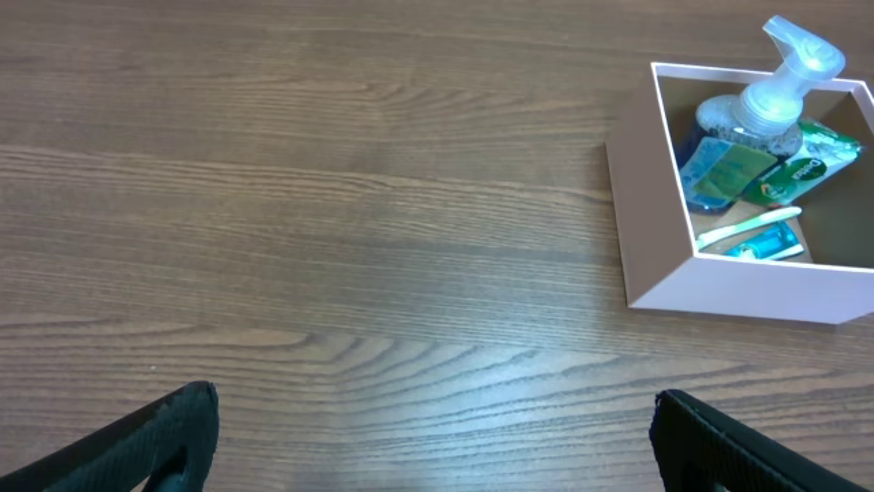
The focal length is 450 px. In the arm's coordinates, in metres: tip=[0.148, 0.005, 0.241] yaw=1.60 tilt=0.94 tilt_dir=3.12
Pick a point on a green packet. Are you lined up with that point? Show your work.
Green packet: at (829, 151)
Where the gripper would land if lowered vertically: (411, 457)
Offset right in the image ≈ 0.333 m
Offset up in the image ≈ 0.224 m
Image right, in the arm's axes = (cos(yaw), sin(yaw)) = (cos(1.60), sin(1.60)) = (-0.029, 1.000)
Image up, in the arm's axes = (-sin(yaw), cos(yaw)) = (-1.000, -0.029)
Move = offset right × image right + offset up × image up = 0.333 × (-0.029, 1.000) + 0.224 × (-1.000, -0.029) = (-0.234, 0.327) m
Goal = tip + move = (0.148, 0.005) + (-0.234, 0.327) = (-0.086, 0.332) m
Distance to move = √((-0.234)² + 0.327²) = 0.402 m
Lined up (within 0.02 m)? 0.402 ≥ 0.02, so no
